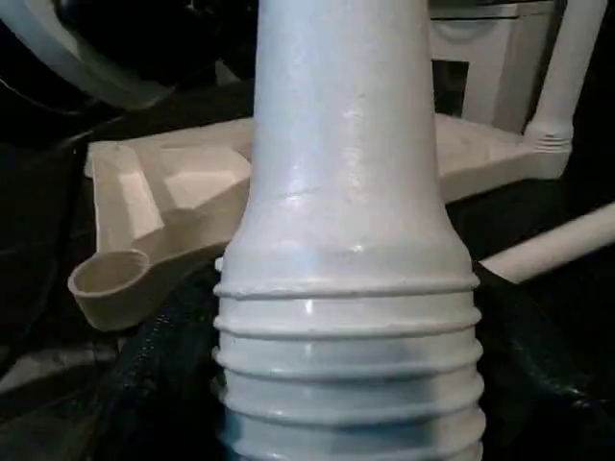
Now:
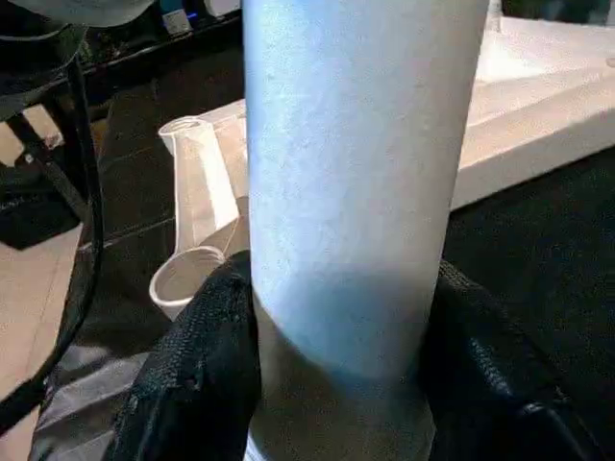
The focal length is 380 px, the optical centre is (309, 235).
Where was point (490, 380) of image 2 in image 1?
on the gripper
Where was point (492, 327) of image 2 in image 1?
on the gripper
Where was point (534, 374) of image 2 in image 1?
on the gripper
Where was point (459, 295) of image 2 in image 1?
on the gripper
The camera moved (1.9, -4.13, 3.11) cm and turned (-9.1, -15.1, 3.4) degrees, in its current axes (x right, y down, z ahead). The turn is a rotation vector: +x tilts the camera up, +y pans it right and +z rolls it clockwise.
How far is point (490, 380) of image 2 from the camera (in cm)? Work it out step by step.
Same point in image 1: it moves with the camera, so can't triangulate
Estimated depth ≈ 6.7 cm
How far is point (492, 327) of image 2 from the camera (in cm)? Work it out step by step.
Same point in image 1: it moves with the camera, so can't triangulate
Estimated depth ≈ 7.3 cm
